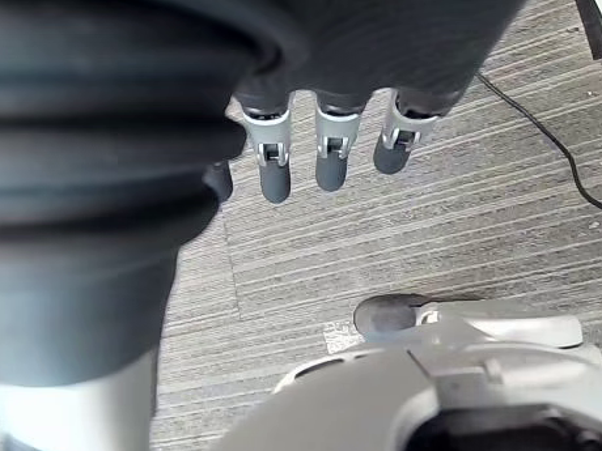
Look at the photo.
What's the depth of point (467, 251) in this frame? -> About 24.0 inches.
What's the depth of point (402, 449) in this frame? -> About 3.7 inches.
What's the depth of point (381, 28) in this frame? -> About 3.0 inches.
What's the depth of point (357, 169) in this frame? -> About 25.8 inches.
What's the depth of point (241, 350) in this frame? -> About 25.7 inches.
